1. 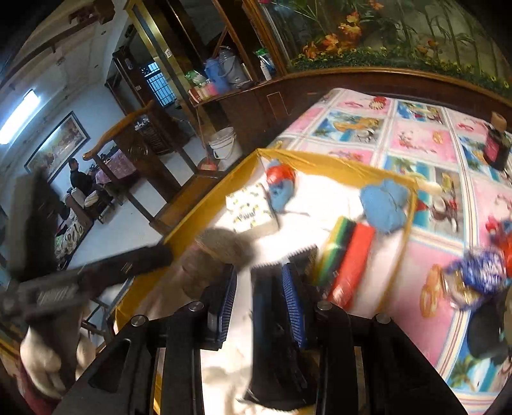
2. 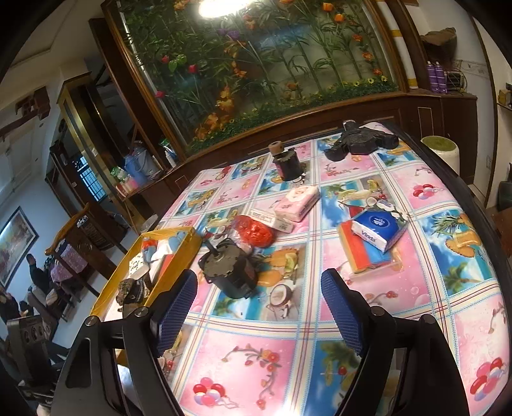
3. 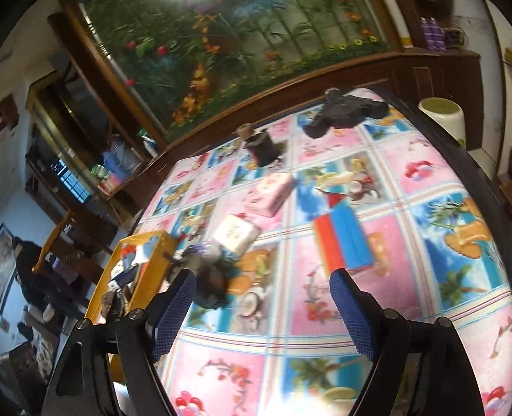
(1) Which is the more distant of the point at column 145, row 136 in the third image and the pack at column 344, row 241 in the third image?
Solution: The point at column 145, row 136 in the third image.
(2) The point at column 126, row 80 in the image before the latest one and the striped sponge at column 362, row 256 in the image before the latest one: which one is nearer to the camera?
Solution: The striped sponge at column 362, row 256 in the image before the latest one.
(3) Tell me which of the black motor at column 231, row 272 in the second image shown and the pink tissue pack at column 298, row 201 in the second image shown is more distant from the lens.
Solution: The pink tissue pack.
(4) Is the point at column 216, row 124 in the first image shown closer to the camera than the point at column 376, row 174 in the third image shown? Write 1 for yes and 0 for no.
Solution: 0
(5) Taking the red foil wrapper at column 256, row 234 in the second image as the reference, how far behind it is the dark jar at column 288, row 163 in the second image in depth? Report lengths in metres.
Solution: 0.131 metres.
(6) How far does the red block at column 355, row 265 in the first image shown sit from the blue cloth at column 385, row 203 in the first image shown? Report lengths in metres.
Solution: 0.058 metres.
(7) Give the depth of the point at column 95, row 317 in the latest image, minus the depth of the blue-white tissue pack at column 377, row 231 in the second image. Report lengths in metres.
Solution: 0.151 metres.
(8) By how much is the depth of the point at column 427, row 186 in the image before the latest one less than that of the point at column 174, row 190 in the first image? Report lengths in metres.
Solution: 0.676 metres.
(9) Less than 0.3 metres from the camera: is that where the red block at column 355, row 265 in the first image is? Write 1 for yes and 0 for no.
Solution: 1
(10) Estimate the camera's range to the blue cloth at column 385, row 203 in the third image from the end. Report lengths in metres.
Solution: 0.140 metres.
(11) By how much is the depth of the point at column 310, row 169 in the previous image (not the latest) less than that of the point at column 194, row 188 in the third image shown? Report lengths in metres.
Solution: 0.092 metres.
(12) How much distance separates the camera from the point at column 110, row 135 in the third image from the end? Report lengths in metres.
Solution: 0.651 metres.
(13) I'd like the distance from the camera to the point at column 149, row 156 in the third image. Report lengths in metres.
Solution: 1.603 metres.
